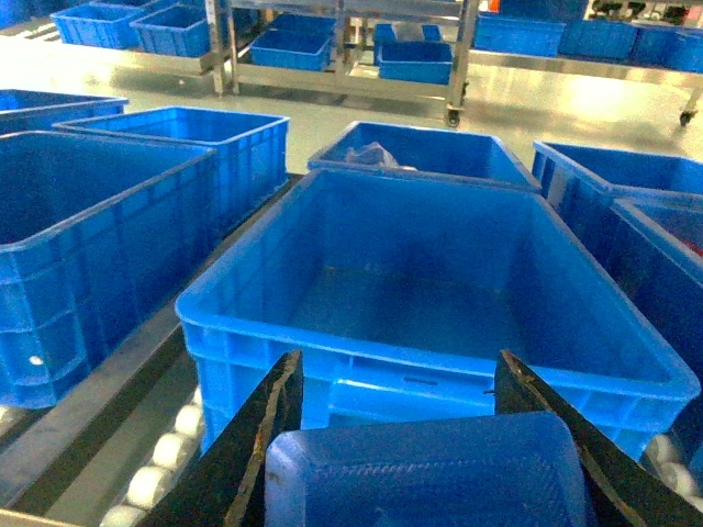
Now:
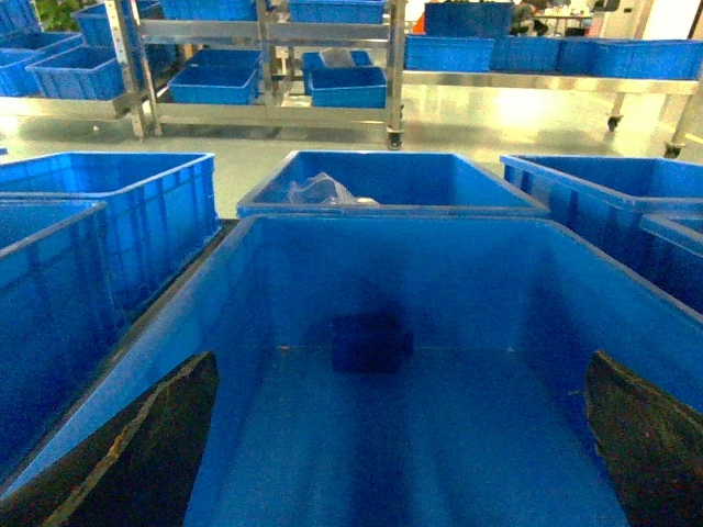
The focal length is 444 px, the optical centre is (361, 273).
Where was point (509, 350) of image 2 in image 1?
[495, 291]
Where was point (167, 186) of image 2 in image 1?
[254, 141]
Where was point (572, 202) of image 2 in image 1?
[575, 186]
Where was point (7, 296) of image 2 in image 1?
[162, 203]
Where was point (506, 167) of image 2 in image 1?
[536, 152]
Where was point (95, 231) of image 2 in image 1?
[208, 169]
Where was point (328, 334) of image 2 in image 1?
[363, 262]
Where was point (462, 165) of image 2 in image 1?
[495, 146]
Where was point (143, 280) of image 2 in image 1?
[231, 211]
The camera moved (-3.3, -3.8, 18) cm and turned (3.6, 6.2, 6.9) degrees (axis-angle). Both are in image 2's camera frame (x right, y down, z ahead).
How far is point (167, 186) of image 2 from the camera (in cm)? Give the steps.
In image 1: (254, 141)
Lens distortion: small
With the camera's turn undone = (254, 141) rotated by (-3.6, -6.2, -6.9) degrees = (190, 184)
Shift in x = 190 - 167 = 23 px
Pixels from centre = 190 - 361 = -171 px
Depth = (focal length * move right - pixels from centre * move ahead) / shift = (444 * (-3.3) - (-171) * 18) / 23 = (-1465.2 - (-3078)) / 23 = 1612.8 / 23 = 70.1 cm
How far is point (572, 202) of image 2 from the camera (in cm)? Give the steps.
In image 1: (575, 186)
Lens distortion: small
With the camera's turn undone = (575, 186) rotated by (-3.6, -6.2, -6.9) degrees = (507, 197)
Shift in x = 507 - 572 = -65 px
Pixels from centre = 507 - 361 = 146 px
Depth = (focal length * move right - pixels from centre * move ahead) / shift = (444 * (-3.3) - 146 * 18) / (-65) = (-1465.2 - 2628) / (-65) = -4093.2 / (-65) = 63.0 cm
